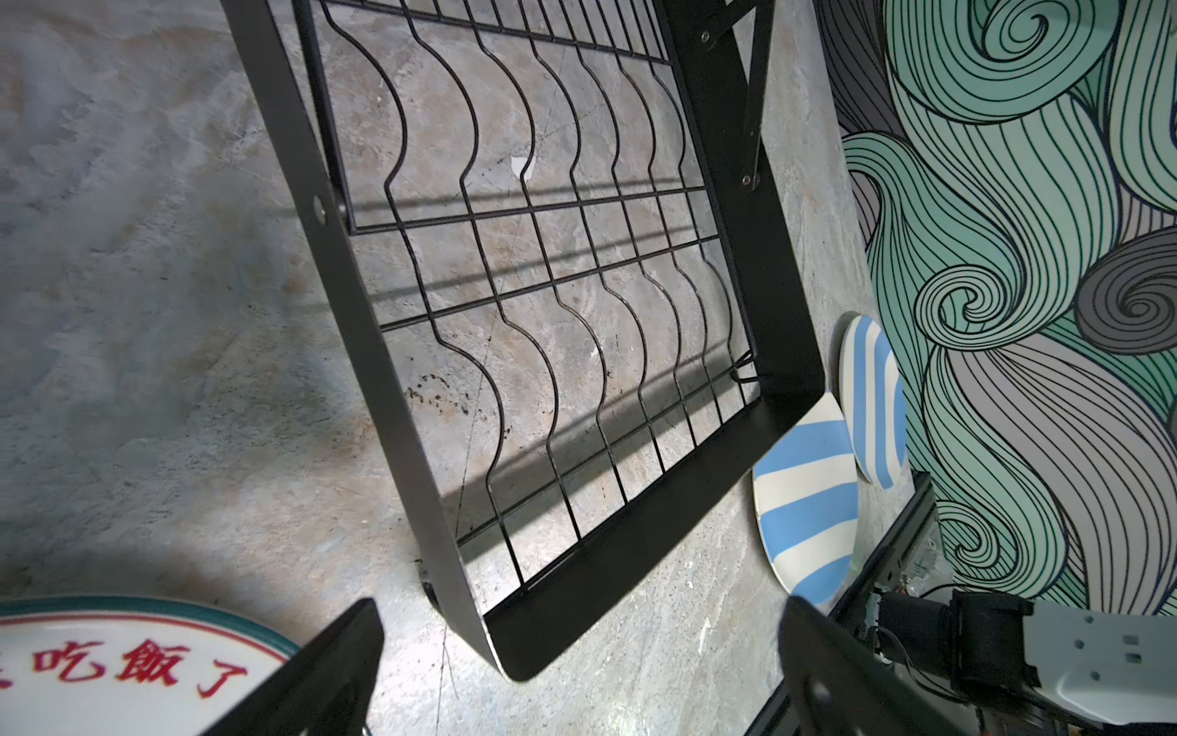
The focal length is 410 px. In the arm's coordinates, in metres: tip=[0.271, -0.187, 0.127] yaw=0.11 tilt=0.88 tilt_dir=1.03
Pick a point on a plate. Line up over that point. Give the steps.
Plate: at (803, 479)
Spot straight below the gripper: (431, 538)
Offset right in the image ≈ 0.338 m
Offset up in the image ≈ 0.016 m
Image right, in the arm's axes = (cos(yaw), sin(yaw)) = (cos(0.11), sin(0.11)) = (0.994, 0.110)
Image up, in the arm's axes = (-sin(yaw), cos(yaw)) = (-0.110, 0.994)
Move = offset right · image right + offset up · image up = 0.338 · (0.994, 0.110) + 0.016 · (-0.110, 0.994) = (0.334, 0.053) m
New position = tip + move = (0.271, -0.187) + (0.334, 0.053) = (0.605, -0.134) m
Distance to move = √(0.334² + 0.053²) = 0.338 m
Already lined up (within 0.02 m)? 0.338 ≥ 0.02, so no
